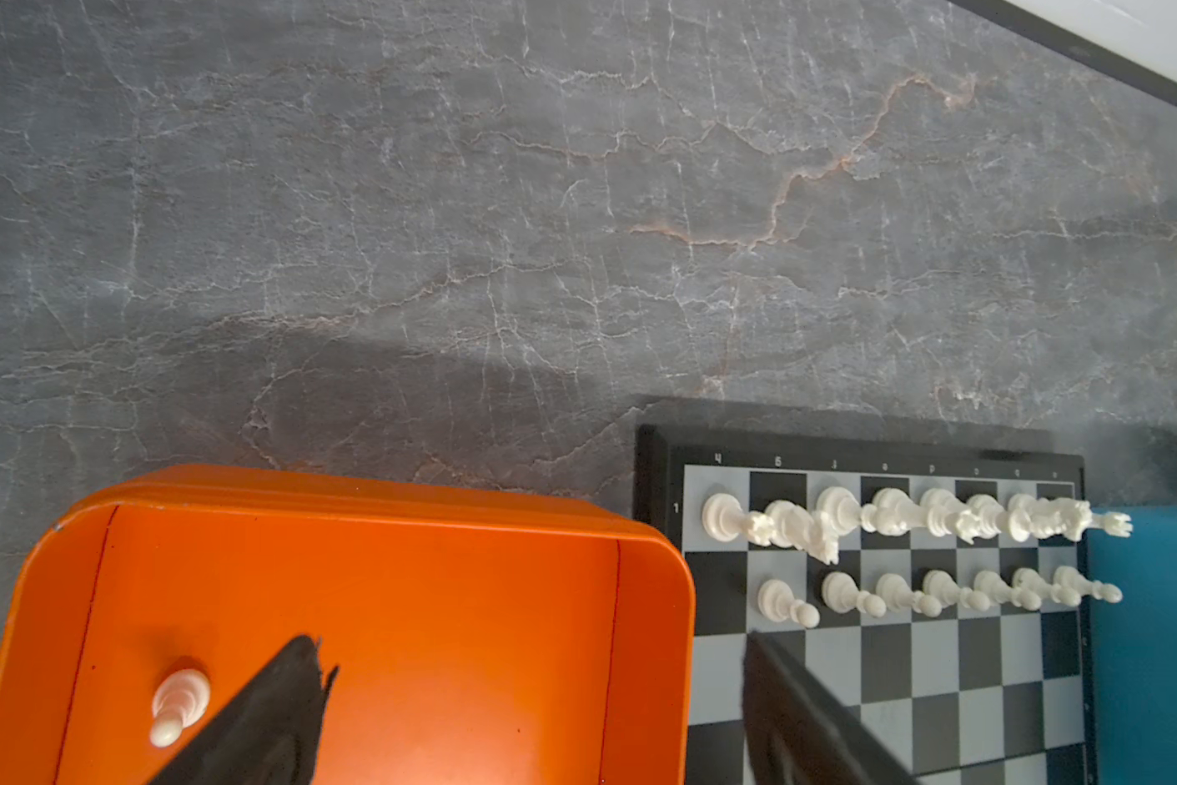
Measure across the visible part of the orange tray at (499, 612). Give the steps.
Real size ≈ 18.2 cm
Opposite edges: (1, 649), (690, 649)
Size in the image = 690 - 1 = 689 px
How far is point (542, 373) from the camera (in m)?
0.233
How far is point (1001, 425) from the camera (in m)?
0.322
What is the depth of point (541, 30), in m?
0.247
